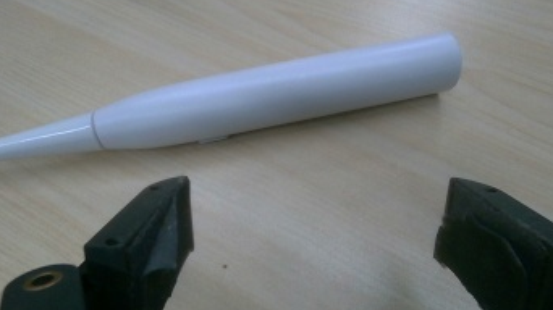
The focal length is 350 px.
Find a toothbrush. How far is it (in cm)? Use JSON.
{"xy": [265, 96], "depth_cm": 14.2}
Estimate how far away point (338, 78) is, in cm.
14.4
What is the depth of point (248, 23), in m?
0.19
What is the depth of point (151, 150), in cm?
15.1
